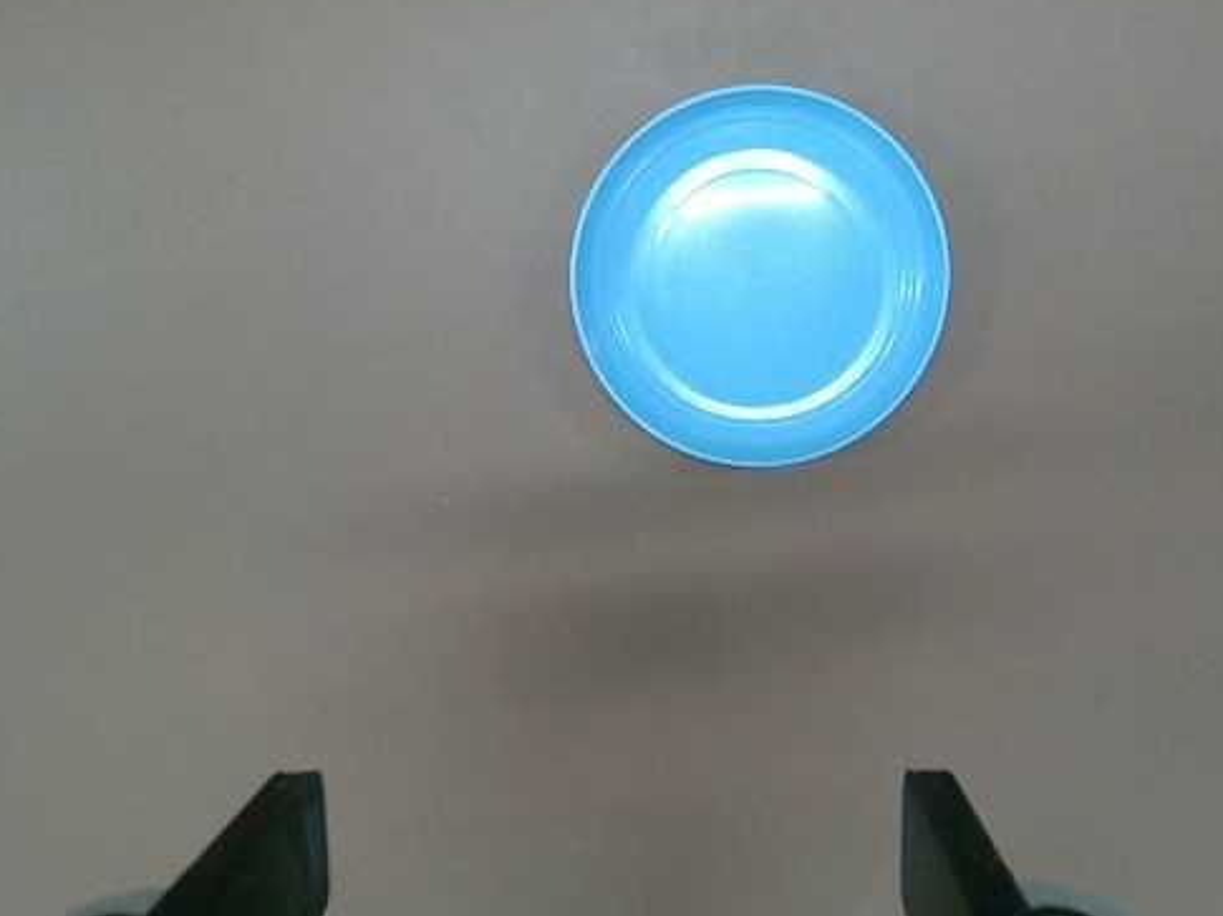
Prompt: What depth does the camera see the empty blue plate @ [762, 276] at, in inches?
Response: About 20.8 inches

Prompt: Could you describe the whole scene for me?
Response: A round, shiny blue plate sits empty on a plain grayish-brown surface, up and to the right of the middle. Two dark gripper fingers poke in from the bottom edge, one on the left and one on the right. Soft shadows fall across the surface between them and the plate.

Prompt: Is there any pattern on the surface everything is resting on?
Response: No, it looks plain, with only soft shadows across it.

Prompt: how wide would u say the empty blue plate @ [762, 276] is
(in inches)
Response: About 7.8 inches

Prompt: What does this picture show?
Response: It shows an empty blue plate on a grayish-brown surface, with two dark gripper fingers at the bottom edge.

